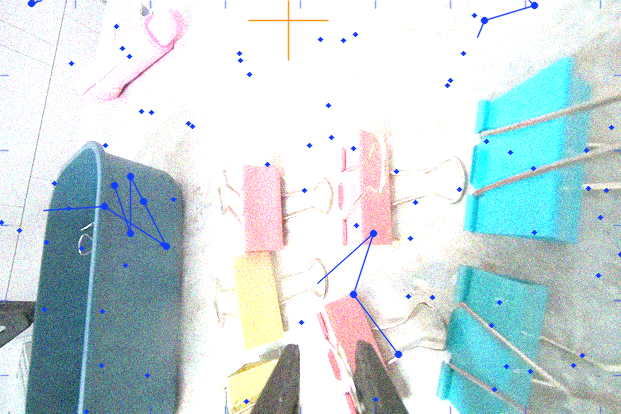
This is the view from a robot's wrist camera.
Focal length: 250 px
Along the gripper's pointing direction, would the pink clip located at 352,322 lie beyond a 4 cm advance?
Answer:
Nope
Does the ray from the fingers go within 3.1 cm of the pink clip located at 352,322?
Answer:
Yep
